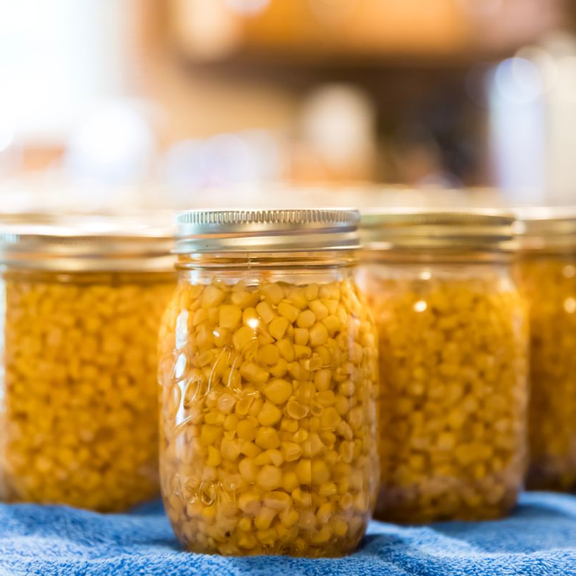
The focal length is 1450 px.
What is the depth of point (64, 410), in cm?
62.7
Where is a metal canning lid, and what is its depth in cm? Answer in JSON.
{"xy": [78, 247], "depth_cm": 62.5}
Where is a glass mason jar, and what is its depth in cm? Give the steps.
Location: (268, 386)
Endpoints: (268, 210), (270, 552)
Apparent size = sqrt((270 - 268)**2 + (552 - 210)**2) = 342 px
True size ~ 13.3 cm
Distance = focal length * true size / apparent size = 1450 * 13.3 / 342 = 56.4 cm
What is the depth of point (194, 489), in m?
0.566
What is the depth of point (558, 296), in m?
0.668
